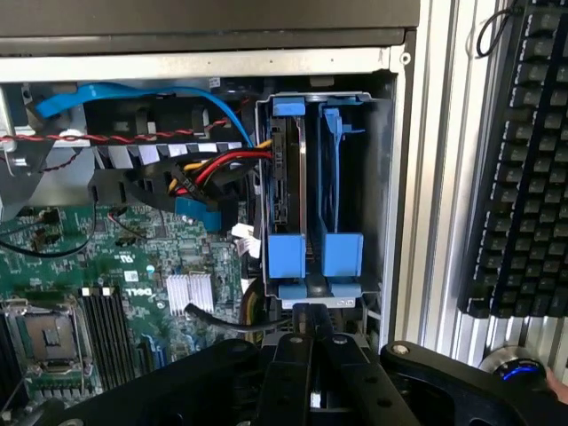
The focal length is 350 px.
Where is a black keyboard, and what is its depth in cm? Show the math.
Pixel: (517, 266)
Opposite edges: (514, 17), (514, 316)
Span in the image = 316 - 17 = 299 px
Actual span ≈ 28.8 cm
Distance = focal length · actual span / span in the image = 350 · 28.8 / 299 = 33.7 cm
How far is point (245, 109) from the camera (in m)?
0.228
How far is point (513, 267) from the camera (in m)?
0.342
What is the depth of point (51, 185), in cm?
33.9
